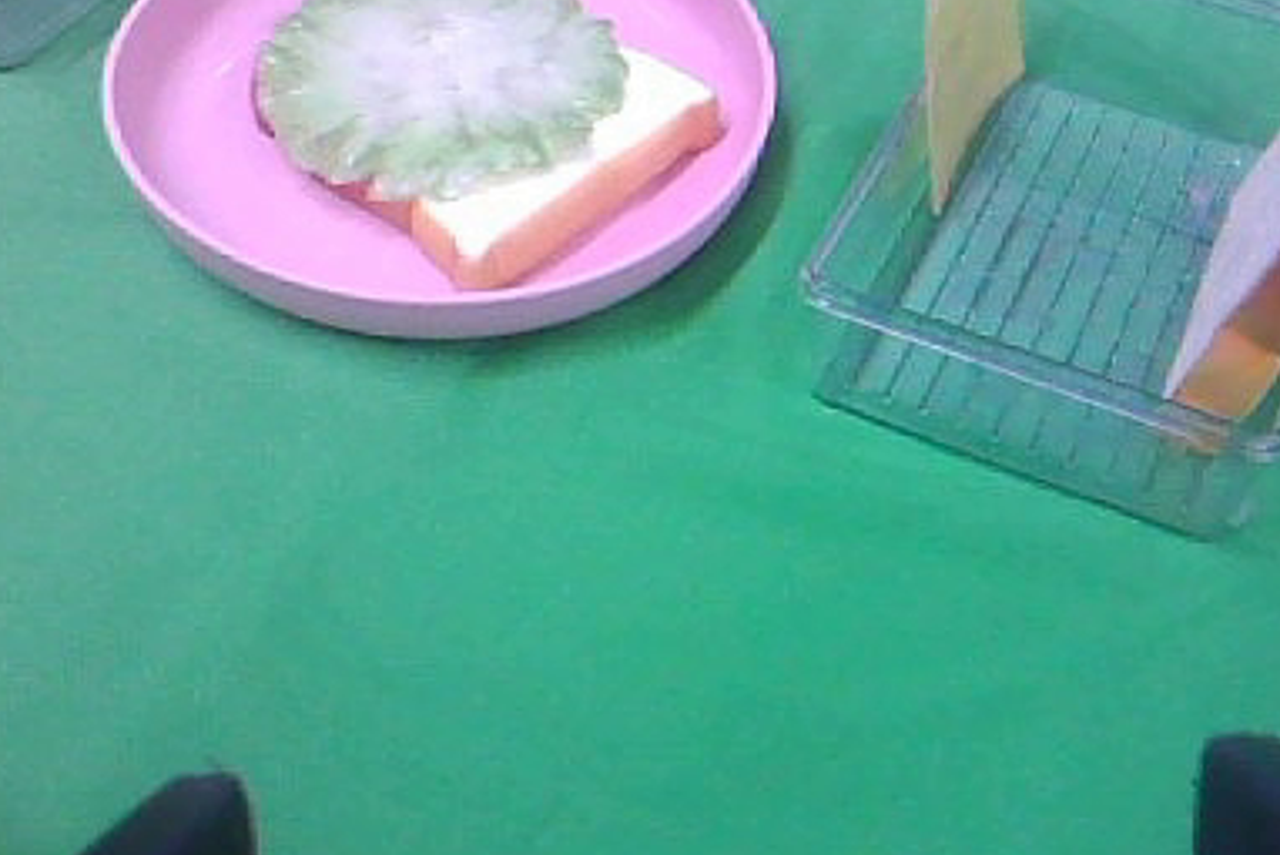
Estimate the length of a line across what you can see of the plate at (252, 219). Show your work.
Real size ≈ 19.9 cm
Edge pixels: (105, 108), (772, 108)
Size in pixels = 772 - 105 = 667 px
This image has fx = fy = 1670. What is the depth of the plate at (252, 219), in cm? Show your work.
Distance = focal length * real size / size in pixels = 1670 * 19.9 / 667 = 49.8 cm
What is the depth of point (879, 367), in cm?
48.1
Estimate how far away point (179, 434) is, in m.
0.458
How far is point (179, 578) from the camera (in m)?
0.427
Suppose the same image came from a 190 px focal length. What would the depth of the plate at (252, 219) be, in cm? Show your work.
Distance = focal length * real size / size in pixels = 190 * 19.9 / 667 = 5.7 cm
